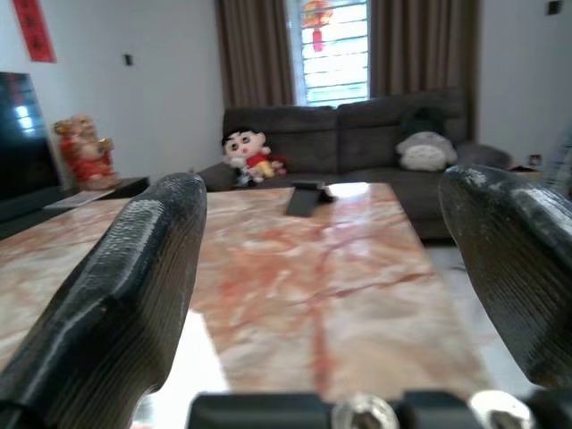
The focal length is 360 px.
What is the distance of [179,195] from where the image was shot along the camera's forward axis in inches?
3.05

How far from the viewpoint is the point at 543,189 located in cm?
7.1

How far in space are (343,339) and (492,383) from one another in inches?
5.18

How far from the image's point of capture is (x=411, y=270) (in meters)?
0.49

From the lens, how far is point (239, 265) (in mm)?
550

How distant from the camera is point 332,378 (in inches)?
12.53

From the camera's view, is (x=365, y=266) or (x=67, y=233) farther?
(x=67, y=233)

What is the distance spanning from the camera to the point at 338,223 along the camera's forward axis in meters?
0.69

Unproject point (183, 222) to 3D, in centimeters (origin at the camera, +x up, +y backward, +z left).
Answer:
(-0.2, -7.5, 2.1)

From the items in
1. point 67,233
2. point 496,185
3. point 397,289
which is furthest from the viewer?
point 67,233

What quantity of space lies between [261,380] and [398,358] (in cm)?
12.7

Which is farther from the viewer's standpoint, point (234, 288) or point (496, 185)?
point (234, 288)

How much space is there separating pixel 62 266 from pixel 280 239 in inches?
15.27

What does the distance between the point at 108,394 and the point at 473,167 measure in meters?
0.09

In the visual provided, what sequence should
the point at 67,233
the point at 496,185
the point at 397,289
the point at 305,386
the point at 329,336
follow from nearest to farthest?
the point at 496,185
the point at 305,386
the point at 329,336
the point at 397,289
the point at 67,233

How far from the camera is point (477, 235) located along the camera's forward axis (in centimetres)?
8.2

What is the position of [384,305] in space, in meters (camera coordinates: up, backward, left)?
(-0.107, -0.417, -0.114)

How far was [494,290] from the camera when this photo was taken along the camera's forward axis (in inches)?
3.05

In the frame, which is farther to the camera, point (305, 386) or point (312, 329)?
point (312, 329)

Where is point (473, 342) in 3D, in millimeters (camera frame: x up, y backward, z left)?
(-124, -345, -179)

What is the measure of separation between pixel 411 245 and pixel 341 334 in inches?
9.50

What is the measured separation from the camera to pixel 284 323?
0.40 metres

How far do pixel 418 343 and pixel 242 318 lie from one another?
0.625ft
